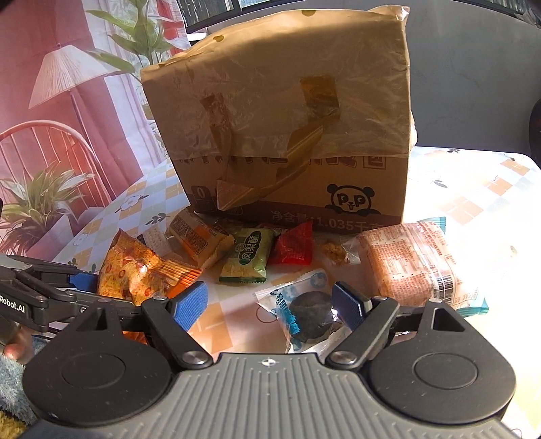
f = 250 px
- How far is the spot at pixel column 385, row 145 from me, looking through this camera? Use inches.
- 7.2 inches, roughly.
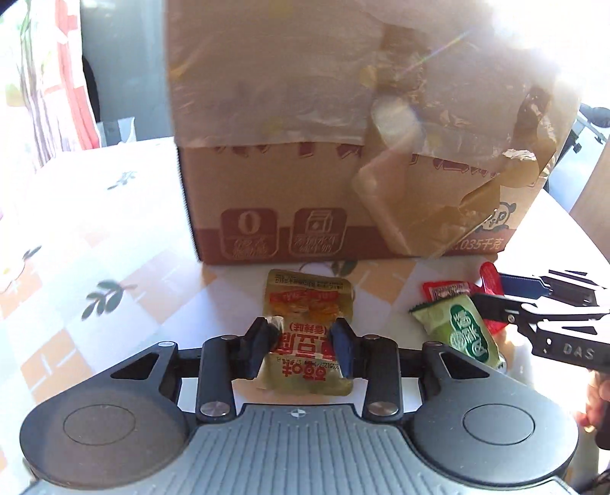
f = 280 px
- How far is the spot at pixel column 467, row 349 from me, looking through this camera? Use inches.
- 6.0 inches, roughly.
